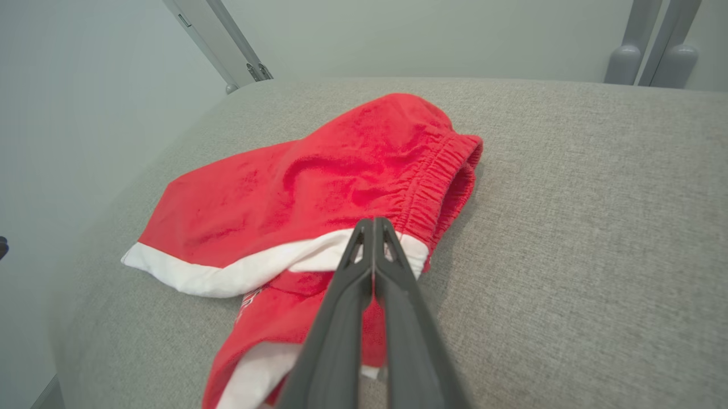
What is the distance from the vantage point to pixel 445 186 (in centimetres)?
14.3

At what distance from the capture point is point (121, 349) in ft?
0.788

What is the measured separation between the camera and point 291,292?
0.437ft

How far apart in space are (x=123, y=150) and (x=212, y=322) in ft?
2.531

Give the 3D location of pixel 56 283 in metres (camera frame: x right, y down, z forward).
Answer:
(-0.423, 0.110, 0.367)

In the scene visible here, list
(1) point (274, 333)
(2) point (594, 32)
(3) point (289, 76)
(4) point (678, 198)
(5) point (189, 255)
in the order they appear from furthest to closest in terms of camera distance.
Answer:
(3) point (289, 76)
(2) point (594, 32)
(5) point (189, 255)
(4) point (678, 198)
(1) point (274, 333)

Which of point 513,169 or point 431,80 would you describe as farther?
point 431,80

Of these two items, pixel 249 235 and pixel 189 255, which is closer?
pixel 249 235

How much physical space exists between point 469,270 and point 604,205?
87mm

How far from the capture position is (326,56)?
30.57 inches

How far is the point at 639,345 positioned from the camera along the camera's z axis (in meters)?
0.117

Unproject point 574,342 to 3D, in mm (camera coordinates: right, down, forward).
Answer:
(98, 64, 127)

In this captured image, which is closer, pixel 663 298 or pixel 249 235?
pixel 663 298

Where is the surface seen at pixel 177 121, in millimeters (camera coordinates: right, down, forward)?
(-553, -246, 825)

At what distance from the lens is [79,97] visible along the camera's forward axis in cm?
63.5

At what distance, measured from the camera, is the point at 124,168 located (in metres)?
0.737

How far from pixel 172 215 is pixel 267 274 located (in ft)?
0.496

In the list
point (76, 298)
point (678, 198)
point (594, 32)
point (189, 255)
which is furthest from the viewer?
point (594, 32)

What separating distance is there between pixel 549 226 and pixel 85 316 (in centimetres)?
44.6

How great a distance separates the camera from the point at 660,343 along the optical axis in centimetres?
11.5

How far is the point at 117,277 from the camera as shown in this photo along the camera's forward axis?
30.1 cm

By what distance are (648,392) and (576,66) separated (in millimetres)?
545

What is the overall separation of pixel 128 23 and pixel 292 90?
612mm
